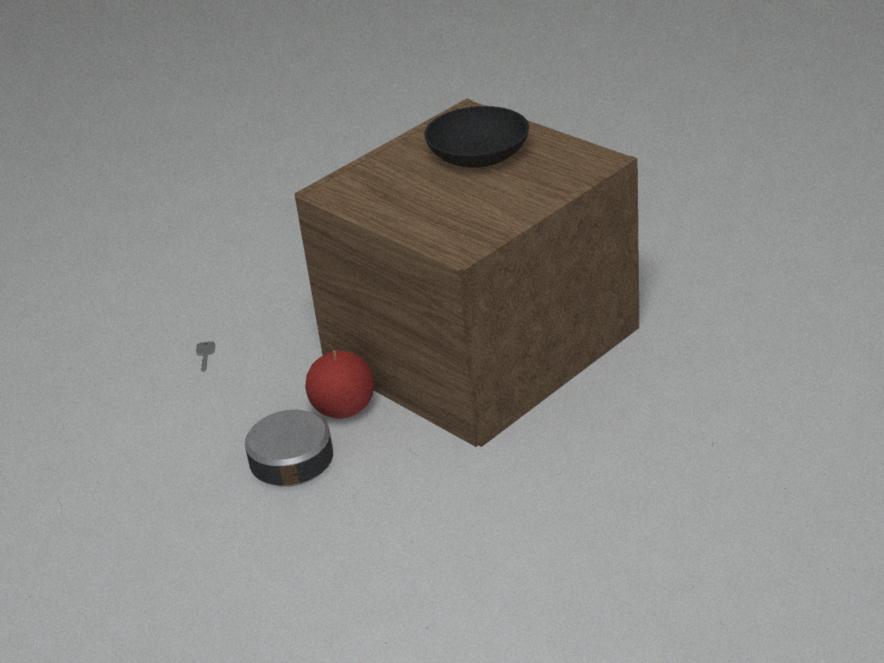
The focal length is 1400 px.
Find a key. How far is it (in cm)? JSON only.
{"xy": [205, 351], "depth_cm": 157.3}
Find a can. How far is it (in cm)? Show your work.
Location: (289, 448)
Endpoints: (247, 456), (330, 439)
Apparent span = √((330 - 247)² + (456 - 439)²) = 85 px
Physical span ≈ 8.3 cm
Depth = focal length × physical span / apparent span = 1400 × 8.3 / 85 = 136.7 cm
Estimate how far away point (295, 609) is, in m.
1.246
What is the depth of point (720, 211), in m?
1.722
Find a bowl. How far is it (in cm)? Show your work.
Location: (476, 135)
Endpoints: (424, 136), (527, 136)
Apparent span = 527 - 424 = 103 px
Physical span ≈ 10.6 cm
Depth = focal length × physical span / apparent span = 1400 × 10.6 / 103 = 144.1 cm
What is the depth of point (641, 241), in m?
1.684
